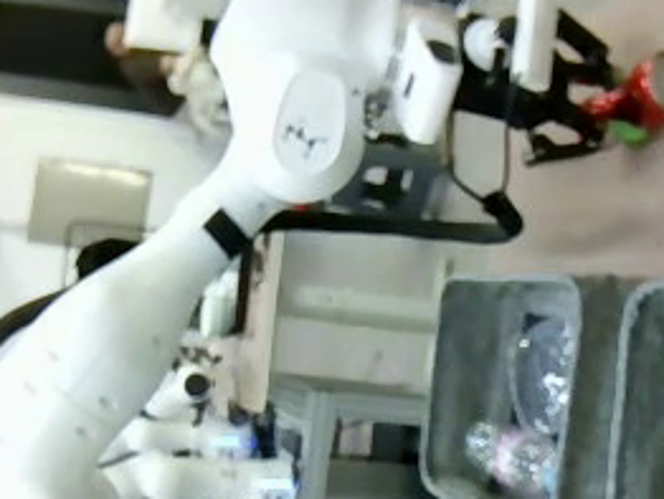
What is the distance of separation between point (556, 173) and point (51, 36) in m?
5.267

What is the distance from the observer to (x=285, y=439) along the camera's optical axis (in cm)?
232.5

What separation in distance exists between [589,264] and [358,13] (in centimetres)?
32.4

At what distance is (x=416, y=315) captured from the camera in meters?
3.027

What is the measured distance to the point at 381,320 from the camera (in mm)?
2980

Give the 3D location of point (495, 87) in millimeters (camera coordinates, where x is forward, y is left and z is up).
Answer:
(695, -123, 125)

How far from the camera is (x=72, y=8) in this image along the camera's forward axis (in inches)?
222.83

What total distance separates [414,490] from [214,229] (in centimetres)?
181.3

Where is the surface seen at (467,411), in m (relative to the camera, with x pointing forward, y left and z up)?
(0.953, -0.141, -0.168)

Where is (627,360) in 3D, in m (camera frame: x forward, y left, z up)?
(0.610, -0.201, -0.073)

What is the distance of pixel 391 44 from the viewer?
694 millimetres

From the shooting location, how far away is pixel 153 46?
5.356 meters

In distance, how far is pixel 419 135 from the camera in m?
0.691

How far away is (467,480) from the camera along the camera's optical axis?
946 mm

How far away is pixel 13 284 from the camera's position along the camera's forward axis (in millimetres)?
5509
